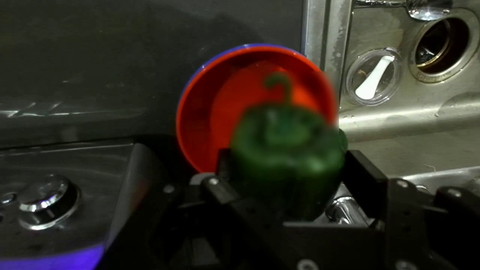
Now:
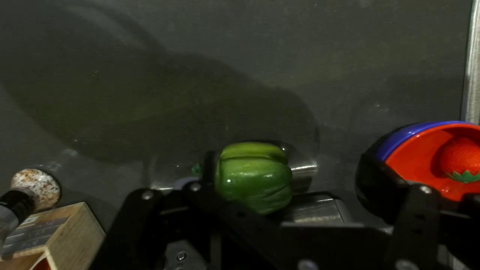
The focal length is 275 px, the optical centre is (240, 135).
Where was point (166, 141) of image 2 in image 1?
out of view
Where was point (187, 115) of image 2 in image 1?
out of view
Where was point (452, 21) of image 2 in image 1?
out of view
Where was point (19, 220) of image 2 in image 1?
out of view
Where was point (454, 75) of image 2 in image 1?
out of view
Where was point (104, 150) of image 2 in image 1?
out of view
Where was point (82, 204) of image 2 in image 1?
out of view
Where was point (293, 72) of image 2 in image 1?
out of view
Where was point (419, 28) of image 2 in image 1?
out of view
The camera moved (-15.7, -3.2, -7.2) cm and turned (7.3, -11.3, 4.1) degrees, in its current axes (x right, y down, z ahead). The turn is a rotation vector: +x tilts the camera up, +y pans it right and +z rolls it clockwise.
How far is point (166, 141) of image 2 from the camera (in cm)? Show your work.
Same point in image 1: out of view, so can't triangulate
Depth ≈ 35.1 cm
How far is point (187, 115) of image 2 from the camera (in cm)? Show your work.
Same point in image 1: out of view, so can't triangulate
Depth ≈ 33.7 cm
